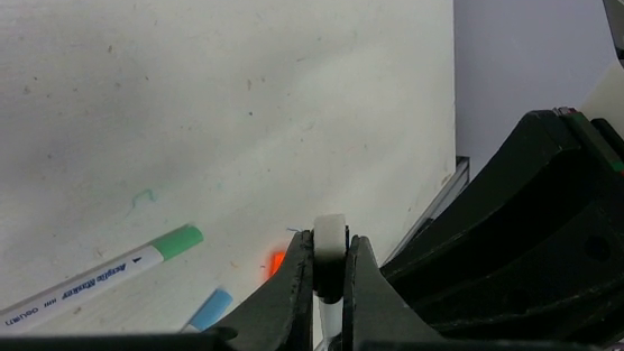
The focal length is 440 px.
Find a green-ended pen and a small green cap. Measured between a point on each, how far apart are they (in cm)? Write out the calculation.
Green-ended pen: pixel (26, 314), depth ≈ 19.4 cm
Small green cap: pixel (173, 243), depth ≈ 25.8 cm
Gap in the image plane ≈ 4.3 cm
Depth gap = 25.8 − 19.4 = 6.4 cm
Total distance = √(gap in the image plane² + depth gap²) = √(4.3² + 6.4²) = 7.7 cm
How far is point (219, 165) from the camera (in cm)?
29.4
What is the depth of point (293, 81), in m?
0.354
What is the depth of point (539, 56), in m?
0.685
